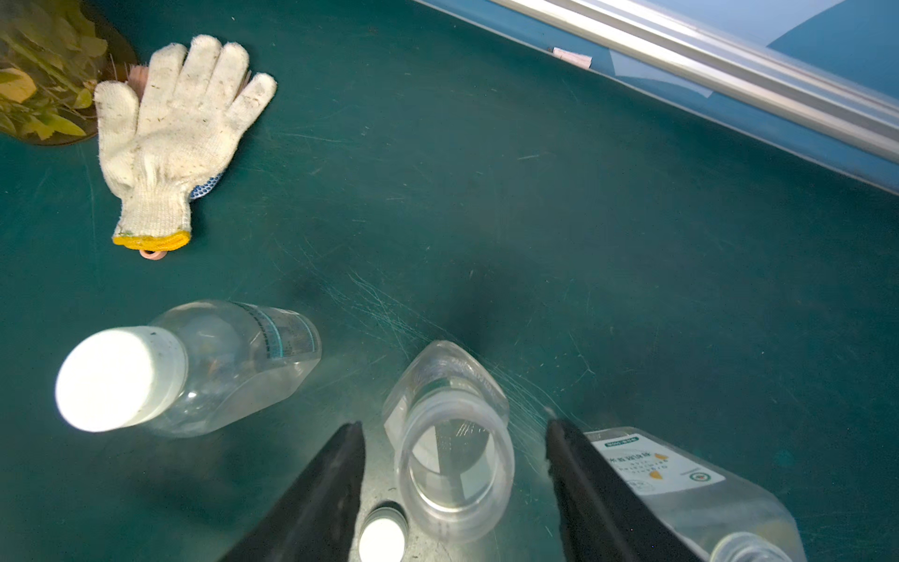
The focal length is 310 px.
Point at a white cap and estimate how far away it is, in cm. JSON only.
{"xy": [123, 373], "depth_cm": 13.3}
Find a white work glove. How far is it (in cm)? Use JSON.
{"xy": [170, 137], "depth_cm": 30.4}
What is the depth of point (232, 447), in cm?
27.5
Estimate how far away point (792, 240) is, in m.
0.358
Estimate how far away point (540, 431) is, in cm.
29.5
